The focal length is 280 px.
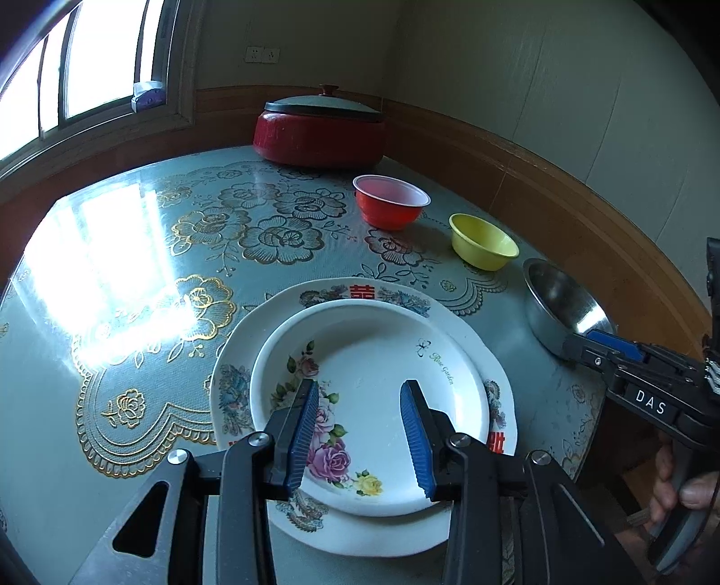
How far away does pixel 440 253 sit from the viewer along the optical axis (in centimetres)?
38.1

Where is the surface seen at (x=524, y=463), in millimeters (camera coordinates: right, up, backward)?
(51, -46, -64)

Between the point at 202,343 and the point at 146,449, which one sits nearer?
the point at 146,449

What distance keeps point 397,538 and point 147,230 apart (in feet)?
1.456

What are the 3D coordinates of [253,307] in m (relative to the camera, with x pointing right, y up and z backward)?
(-0.098, 0.006, -0.246)

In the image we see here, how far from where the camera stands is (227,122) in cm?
97.5

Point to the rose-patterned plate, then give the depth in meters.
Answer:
(369, 404), 0.185 meters

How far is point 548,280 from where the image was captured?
335mm

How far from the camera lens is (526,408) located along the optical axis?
0.217 meters

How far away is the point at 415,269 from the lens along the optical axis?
1.110 feet

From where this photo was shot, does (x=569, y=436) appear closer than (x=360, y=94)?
Yes

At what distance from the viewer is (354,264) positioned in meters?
0.320

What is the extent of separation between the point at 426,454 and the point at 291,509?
0.080 m

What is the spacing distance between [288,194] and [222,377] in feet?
1.236

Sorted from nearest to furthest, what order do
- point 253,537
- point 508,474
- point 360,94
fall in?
1. point 253,537
2. point 508,474
3. point 360,94

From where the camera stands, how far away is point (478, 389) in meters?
0.175

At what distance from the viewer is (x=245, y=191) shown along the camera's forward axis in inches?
16.50

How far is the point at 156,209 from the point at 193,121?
98.1 cm
